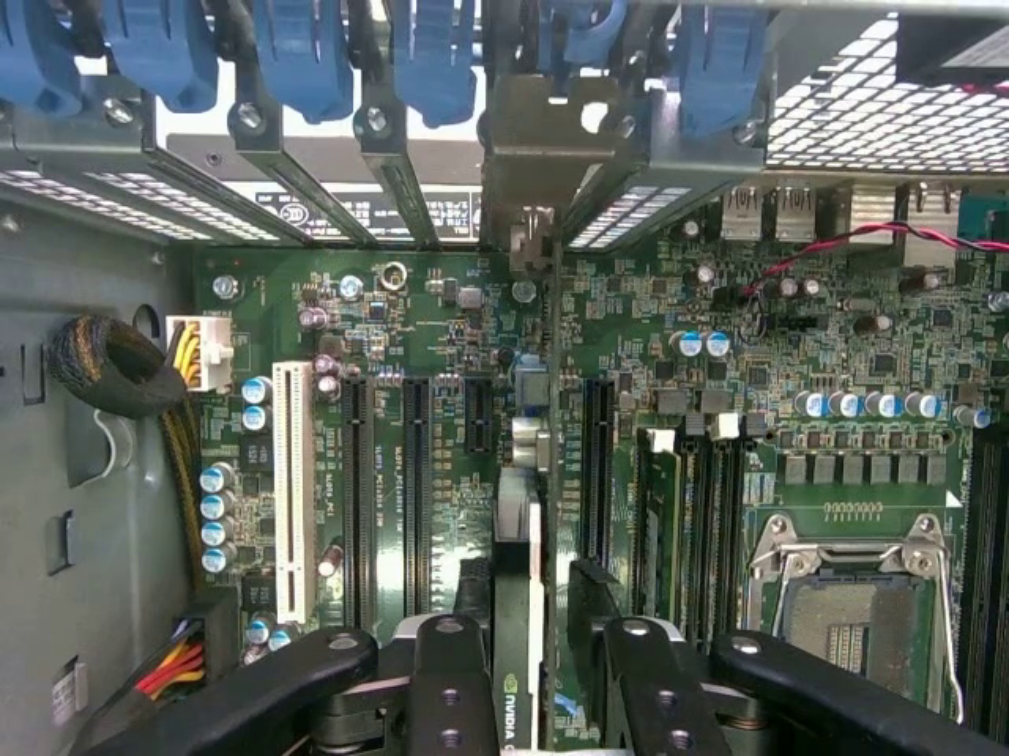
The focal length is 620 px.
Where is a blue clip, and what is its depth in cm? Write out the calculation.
Location: (435, 65)
Edge pixels: (393, 64), (472, 64)
Span in the image = 472 - 393 = 79 px
Real span: about 1.1 cm
Depth = focal length * real span / span in the image = 620 * 1.1 / 79 = 8.6 cm
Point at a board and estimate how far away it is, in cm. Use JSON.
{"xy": [396, 315], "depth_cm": 21.0}
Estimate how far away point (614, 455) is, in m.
0.216
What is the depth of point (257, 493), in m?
0.211
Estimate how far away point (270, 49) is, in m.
0.085
